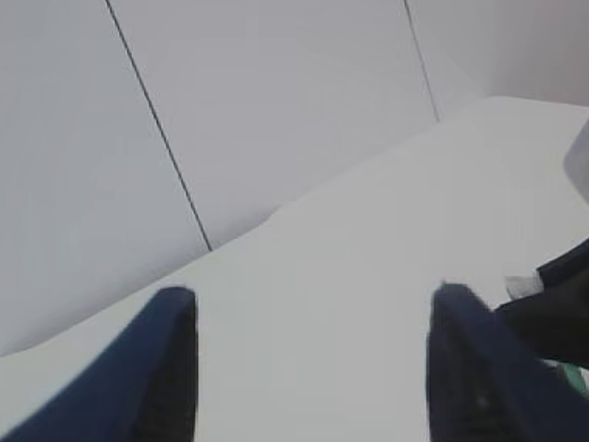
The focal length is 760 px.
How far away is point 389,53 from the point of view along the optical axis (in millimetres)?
1088

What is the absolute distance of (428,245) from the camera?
84.5 cm

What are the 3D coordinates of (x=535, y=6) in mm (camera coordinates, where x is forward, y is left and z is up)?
(1181, -382, 338)

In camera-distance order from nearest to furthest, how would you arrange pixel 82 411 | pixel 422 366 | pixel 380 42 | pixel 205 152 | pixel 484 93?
pixel 82 411 → pixel 422 366 → pixel 205 152 → pixel 380 42 → pixel 484 93

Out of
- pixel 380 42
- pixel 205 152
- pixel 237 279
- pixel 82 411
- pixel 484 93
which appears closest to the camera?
pixel 82 411

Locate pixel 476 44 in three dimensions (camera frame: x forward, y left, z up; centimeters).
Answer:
(115.2, -28.1, 27.1)

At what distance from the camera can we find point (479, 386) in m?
0.094

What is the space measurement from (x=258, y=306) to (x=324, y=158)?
312 millimetres

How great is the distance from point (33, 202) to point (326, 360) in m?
0.428

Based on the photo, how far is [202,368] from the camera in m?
0.778

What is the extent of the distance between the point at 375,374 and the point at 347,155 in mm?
486

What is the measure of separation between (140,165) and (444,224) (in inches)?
15.30

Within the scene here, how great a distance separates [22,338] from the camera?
96.6cm

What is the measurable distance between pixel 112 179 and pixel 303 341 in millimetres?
356

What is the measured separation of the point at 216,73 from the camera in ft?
3.219

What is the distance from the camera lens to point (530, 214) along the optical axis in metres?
0.833

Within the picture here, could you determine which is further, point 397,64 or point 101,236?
point 397,64

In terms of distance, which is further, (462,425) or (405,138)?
(405,138)

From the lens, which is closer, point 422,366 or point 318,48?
point 422,366

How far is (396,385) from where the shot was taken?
65.7cm

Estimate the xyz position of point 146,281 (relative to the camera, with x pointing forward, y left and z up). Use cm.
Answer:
(101.9, 19.5, -7.9)

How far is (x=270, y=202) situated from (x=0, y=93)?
1.259 ft

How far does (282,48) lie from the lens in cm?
101.2
